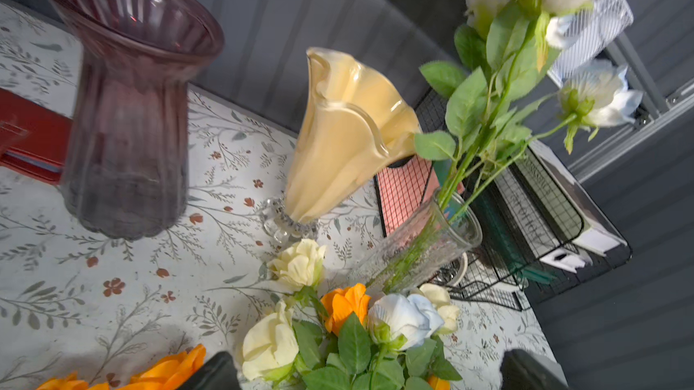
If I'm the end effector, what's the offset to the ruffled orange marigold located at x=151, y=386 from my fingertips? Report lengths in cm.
15.6 cm to the left; 11.1 cm down; 6.2 cm forward
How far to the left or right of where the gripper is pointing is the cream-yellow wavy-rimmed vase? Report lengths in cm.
0.6 cm to the left
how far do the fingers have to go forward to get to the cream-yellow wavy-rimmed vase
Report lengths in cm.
19.4 cm
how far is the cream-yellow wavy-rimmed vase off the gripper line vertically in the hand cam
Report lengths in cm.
3.6 cm up
